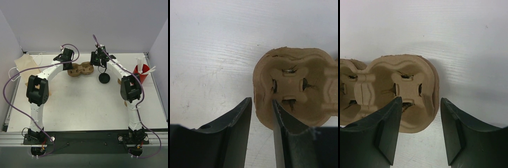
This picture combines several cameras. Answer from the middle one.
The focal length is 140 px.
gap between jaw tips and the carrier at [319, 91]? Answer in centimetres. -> 8.8
